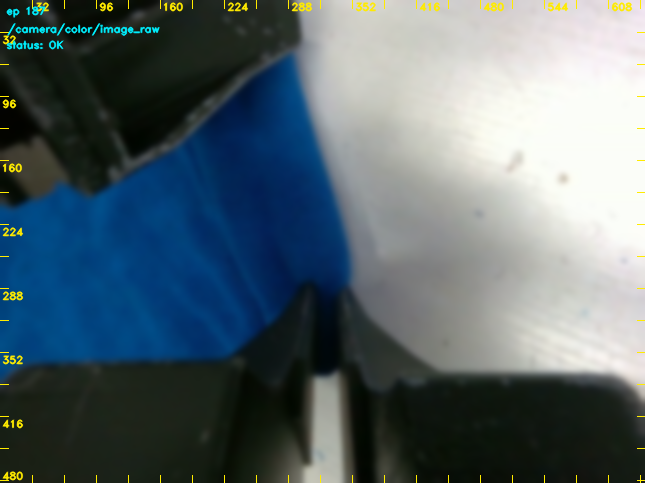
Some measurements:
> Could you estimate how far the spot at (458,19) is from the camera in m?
About 0.130 m.
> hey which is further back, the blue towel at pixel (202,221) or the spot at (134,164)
The blue towel at pixel (202,221).
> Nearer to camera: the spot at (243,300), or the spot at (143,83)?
The spot at (143,83).
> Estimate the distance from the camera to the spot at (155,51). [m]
About 0.086 m.
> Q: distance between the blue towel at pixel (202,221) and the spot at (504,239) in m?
About 0.122 m.
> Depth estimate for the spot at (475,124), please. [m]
About 0.132 m.
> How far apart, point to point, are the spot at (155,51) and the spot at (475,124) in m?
About 0.098 m.
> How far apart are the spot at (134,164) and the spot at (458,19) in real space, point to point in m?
About 0.113 m.
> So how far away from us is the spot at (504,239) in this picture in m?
About 0.134 m.
